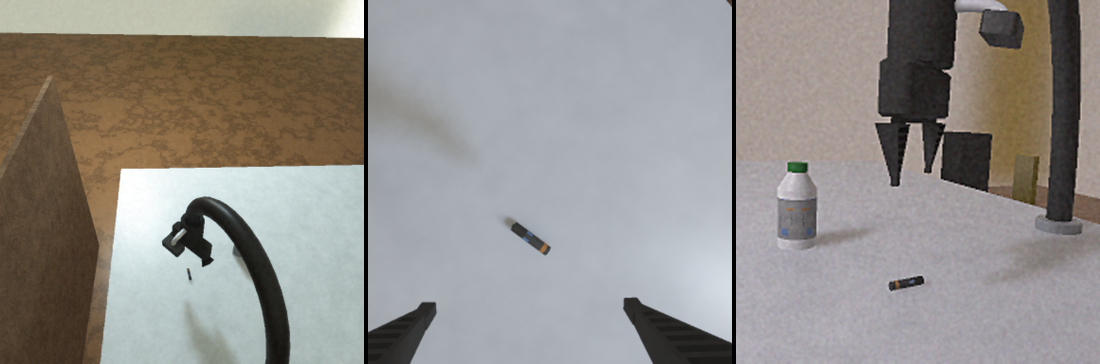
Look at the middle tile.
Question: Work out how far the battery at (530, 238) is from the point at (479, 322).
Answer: 11.0 cm

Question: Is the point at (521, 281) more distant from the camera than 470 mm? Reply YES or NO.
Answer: NO

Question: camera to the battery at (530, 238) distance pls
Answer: 27.3 cm

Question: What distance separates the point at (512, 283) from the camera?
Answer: 28.8 cm

